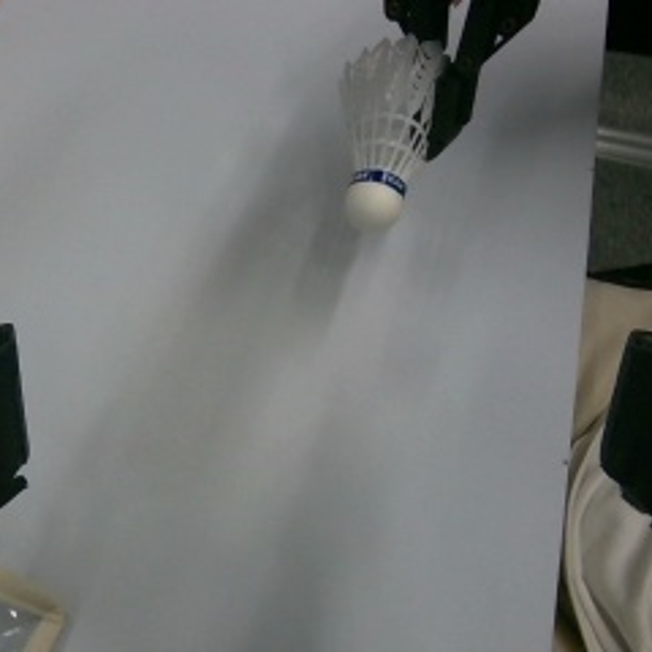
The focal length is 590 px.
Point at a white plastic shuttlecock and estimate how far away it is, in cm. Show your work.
Position in the image: (392, 74)
Edge pixels: (362, 229), (397, 42)
Size in pixels = √((397 − 362)² + (229 − 42)²) = 190 px
Real size ≈ 8.5 cm
Depth = focal length × real size ÷ size in pixels = 590 × 8.5 ÷ 190 = 26.4 cm
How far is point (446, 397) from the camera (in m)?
0.291
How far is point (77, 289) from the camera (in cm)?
34.1
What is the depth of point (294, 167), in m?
0.385
